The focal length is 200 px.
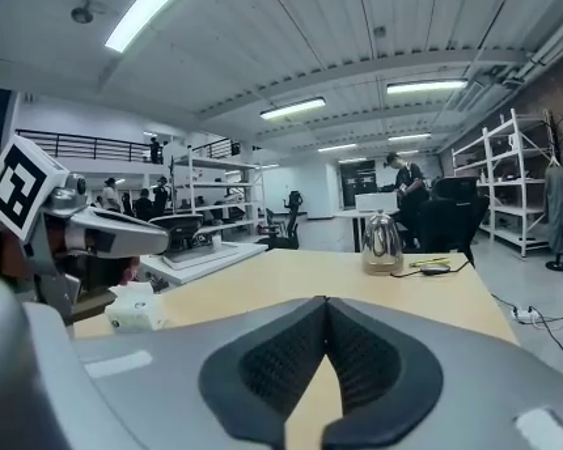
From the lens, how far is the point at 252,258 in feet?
3.544

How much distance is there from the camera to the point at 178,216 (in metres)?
0.968

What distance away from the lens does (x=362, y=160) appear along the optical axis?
4767mm

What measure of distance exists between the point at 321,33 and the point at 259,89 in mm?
1479

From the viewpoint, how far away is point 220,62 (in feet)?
6.955

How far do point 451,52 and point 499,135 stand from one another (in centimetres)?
165.1

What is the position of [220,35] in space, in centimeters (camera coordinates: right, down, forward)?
(-79.8, -202.0, 164.4)

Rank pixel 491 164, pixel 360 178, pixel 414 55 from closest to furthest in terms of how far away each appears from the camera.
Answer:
pixel 414 55, pixel 491 164, pixel 360 178

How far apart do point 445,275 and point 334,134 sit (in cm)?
481.5

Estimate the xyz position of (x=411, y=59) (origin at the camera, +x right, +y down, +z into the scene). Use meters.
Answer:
(1.575, -2.138, 1.650)

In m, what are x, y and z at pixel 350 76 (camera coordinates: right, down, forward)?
(0.846, -2.011, 2.118)

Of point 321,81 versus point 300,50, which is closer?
point 300,50

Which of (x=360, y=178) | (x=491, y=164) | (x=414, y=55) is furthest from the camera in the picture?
(x=360, y=178)

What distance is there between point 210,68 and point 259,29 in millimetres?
981

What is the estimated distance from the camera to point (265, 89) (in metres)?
2.798

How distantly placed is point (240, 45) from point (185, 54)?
2.316 feet

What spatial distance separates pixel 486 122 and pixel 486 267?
3.397 meters

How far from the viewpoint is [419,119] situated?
357.7cm

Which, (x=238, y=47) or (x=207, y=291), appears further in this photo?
(x=238, y=47)

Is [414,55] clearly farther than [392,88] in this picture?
No

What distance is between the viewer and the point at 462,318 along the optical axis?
30.5 cm

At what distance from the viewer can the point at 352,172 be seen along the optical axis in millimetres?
4977

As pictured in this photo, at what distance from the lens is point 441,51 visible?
55.59 inches
